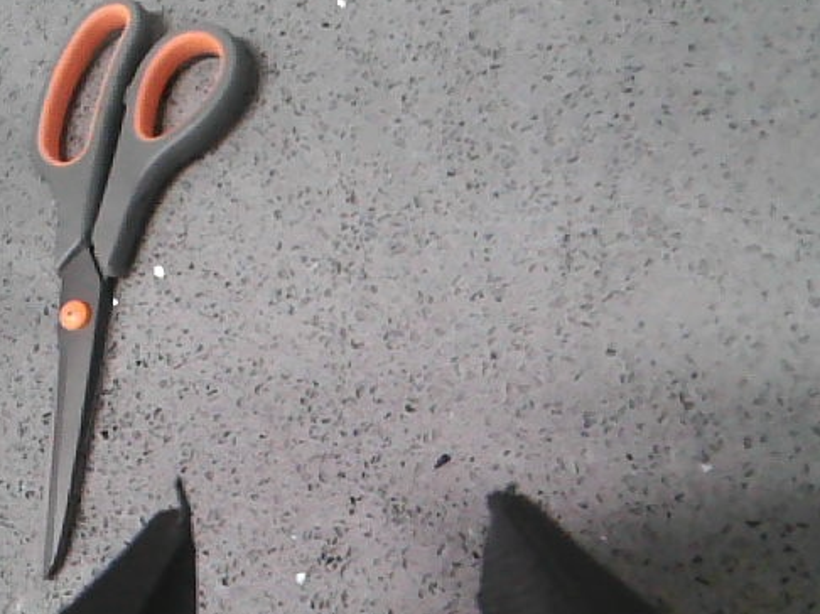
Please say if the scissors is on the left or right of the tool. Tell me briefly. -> Horizontally, the scissors is offset from the gripper to the left.
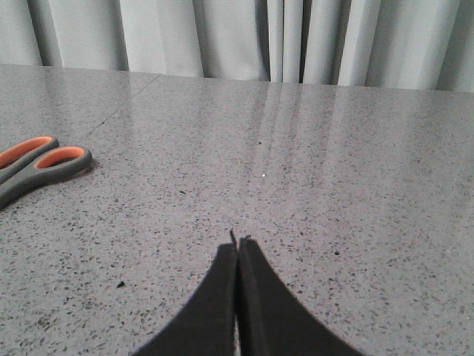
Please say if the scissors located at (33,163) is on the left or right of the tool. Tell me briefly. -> Horizontally, the scissors located at (33,163) is offset from the gripper to the left.
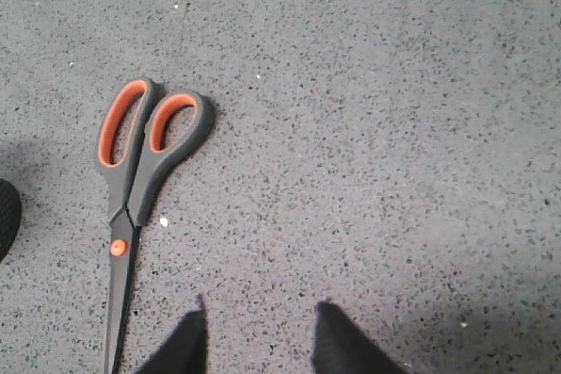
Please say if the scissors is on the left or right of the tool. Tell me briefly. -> Horizontally, the scissors is offset from the gripper to the left.
